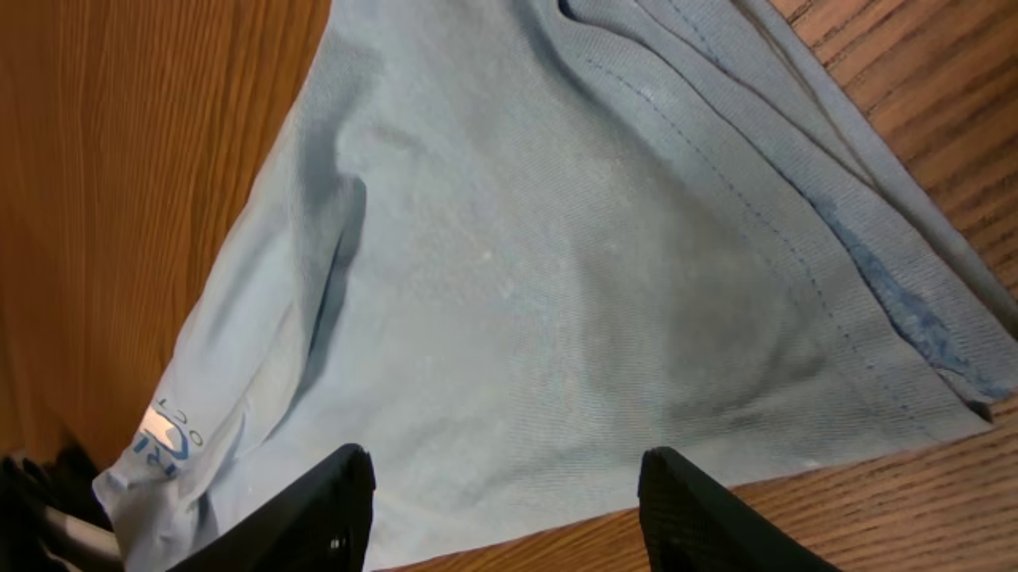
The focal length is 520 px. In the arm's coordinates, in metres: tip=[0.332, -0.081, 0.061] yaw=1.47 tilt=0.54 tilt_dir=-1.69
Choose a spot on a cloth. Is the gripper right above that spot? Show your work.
Cloth: at (592, 251)
Where the gripper would land: (630, 319)
Gap right in the picture ~ -0.014 m
Gap up in the picture ~ 0.019 m
Picture right, in the arm's axes = (cos(yaw), sin(yaw)) = (cos(1.47), sin(1.47)) = (0.101, 0.995)
Picture up, in the arm's axes = (-sin(yaw), cos(yaw)) = (-0.995, 0.101)
Move = gap right * picture right + gap up * picture up = -0.014 * (0.101, 0.995) + 0.019 * (-0.995, 0.101) = (-0.020, -0.012) m
New position = tip + move = (0.332, -0.081) + (-0.020, -0.012) = (0.312, -0.093) m
Distance to move = sqrt((-0.020)**2 + (-0.012)**2) = 0.023 m
Lined up (within 0.02 m)? 0.023 >= 0.02, so no
